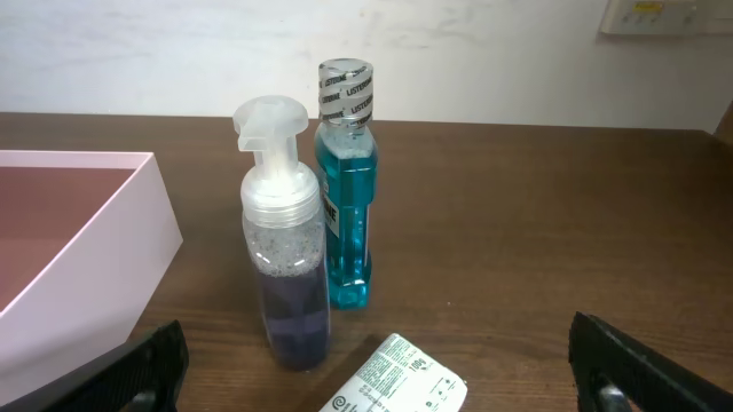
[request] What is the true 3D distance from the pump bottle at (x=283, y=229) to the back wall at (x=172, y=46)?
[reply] approx 19.4 inches
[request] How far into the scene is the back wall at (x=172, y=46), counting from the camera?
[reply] Depth: 21.2 inches.
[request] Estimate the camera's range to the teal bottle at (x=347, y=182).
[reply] The camera is 8.5 inches from the teal bottle at (x=347, y=182).
